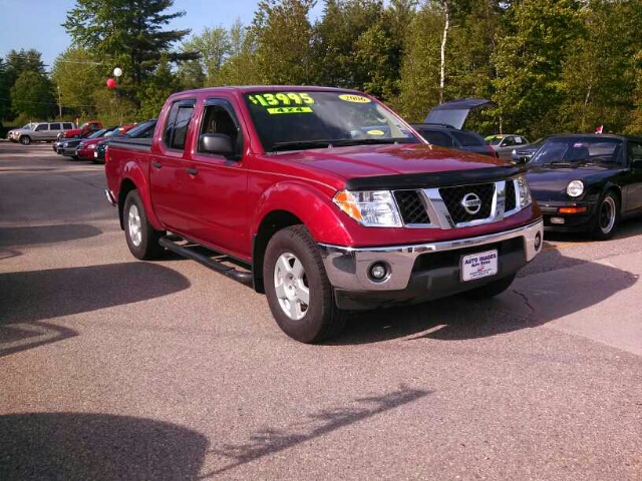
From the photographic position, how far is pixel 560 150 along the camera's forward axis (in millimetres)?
9562

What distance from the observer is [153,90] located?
5478 centimetres

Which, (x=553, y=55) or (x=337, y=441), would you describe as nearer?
(x=337, y=441)

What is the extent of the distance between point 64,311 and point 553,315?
4.13 meters

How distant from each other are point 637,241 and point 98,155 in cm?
2268

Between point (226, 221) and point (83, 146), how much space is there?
25.0 metres

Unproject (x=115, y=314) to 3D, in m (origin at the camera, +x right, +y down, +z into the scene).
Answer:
(-1.74, 0.63, 5.31)

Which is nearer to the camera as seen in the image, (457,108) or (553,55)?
(457,108)

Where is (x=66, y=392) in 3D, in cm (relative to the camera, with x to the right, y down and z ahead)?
(-152, 91, 375)

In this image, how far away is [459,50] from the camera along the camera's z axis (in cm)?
3453

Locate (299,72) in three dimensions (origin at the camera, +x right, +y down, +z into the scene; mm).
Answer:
(-1415, -11025, 41062)

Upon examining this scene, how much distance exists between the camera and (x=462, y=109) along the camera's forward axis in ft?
51.5

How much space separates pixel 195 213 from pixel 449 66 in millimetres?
31604

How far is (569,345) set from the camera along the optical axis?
439 cm

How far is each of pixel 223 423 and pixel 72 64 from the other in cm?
8127

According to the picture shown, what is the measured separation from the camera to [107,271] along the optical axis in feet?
22.7

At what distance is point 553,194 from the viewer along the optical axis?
8.25 metres

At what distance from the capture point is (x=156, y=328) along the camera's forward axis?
193 inches

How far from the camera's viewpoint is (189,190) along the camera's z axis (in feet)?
19.1

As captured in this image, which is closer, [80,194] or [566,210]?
[566,210]

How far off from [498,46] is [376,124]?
30.0 m

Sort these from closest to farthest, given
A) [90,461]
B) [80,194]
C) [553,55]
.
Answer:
1. [90,461]
2. [80,194]
3. [553,55]

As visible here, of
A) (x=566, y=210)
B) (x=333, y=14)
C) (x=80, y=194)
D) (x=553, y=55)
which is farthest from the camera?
(x=333, y=14)
